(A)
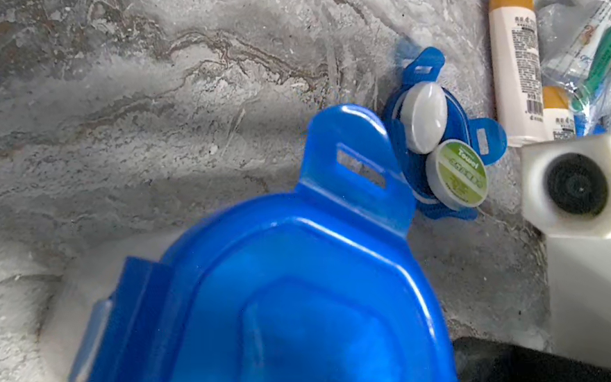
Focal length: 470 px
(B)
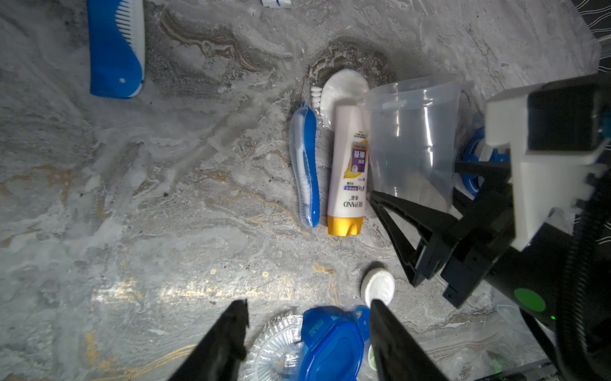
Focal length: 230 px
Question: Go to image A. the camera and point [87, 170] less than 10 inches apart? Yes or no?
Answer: yes

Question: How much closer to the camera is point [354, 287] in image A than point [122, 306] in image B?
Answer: 2.6 inches

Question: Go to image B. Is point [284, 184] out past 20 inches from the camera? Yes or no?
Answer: no

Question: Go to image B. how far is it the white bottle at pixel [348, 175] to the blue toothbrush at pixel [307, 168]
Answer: 1.7 inches

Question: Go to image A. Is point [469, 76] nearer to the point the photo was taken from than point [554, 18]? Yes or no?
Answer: yes

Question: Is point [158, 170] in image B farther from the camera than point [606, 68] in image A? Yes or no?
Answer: no

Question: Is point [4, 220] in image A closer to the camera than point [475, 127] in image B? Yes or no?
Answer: yes

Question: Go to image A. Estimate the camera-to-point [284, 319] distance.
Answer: 3.6 inches

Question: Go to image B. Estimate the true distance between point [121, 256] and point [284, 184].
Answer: 5.2 inches

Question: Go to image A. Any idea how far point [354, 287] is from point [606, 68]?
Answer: 15.5 inches

